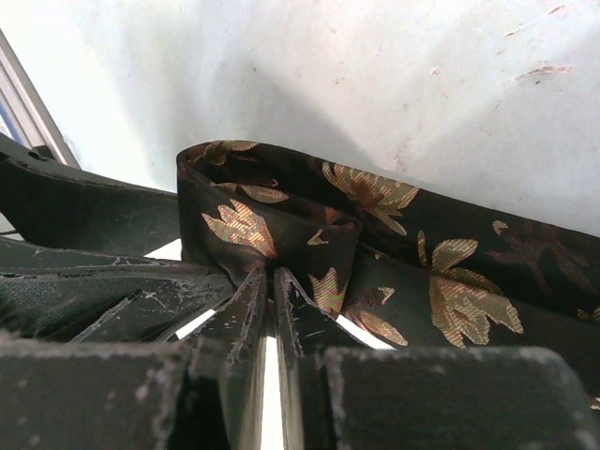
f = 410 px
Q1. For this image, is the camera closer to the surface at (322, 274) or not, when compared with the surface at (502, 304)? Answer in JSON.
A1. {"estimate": false}

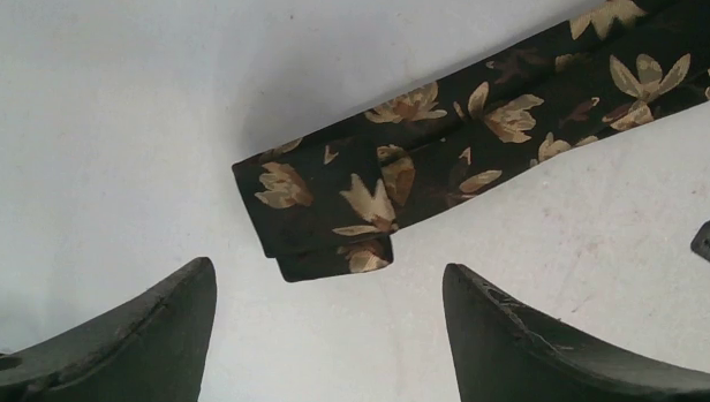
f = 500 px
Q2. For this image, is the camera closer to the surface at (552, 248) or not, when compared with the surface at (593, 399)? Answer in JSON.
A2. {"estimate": false}

